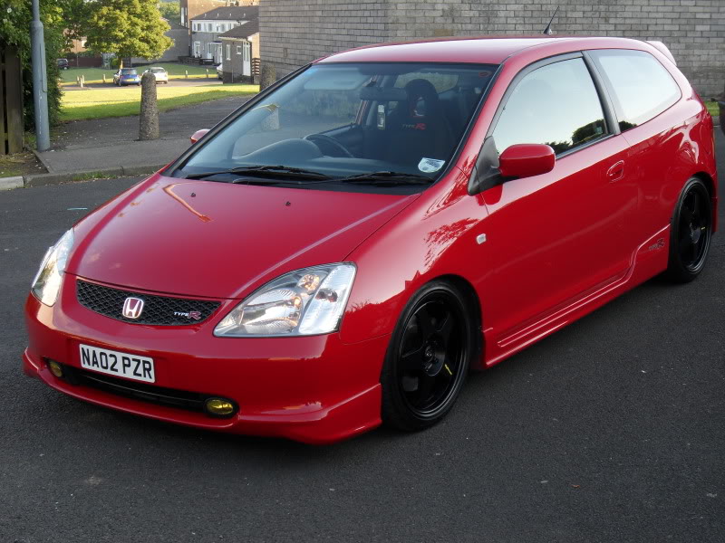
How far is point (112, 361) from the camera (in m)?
4.317
